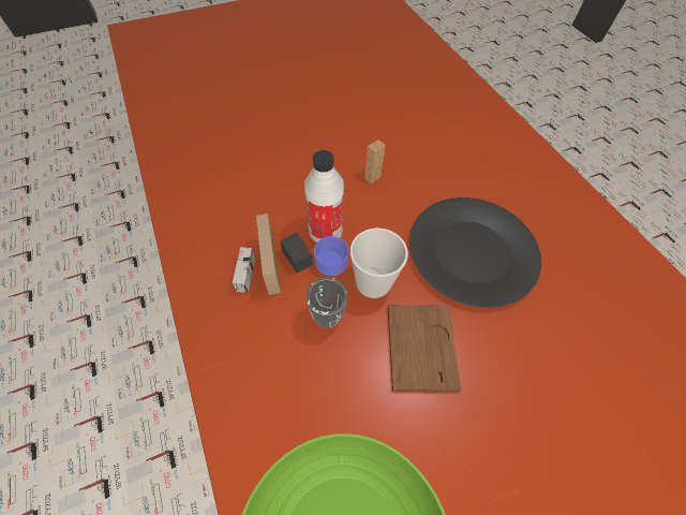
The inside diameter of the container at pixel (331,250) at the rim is 2.1 inches.
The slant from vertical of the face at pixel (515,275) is 74°.
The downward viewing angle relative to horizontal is 58°.
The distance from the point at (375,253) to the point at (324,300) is 4.4 inches.
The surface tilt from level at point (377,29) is 0°.
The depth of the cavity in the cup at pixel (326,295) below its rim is 2.6 inches.
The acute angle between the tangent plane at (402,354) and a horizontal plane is 0°.
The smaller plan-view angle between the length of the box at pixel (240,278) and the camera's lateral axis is 87°.
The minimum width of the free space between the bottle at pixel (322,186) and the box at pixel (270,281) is 2.5 inches.
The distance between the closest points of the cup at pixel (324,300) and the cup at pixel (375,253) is 1.1 inches.
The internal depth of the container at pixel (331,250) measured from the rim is 1.3 inches.
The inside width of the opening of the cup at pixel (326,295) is 2.0 inches.
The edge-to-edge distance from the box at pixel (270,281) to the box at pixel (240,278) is 0.6 inches.
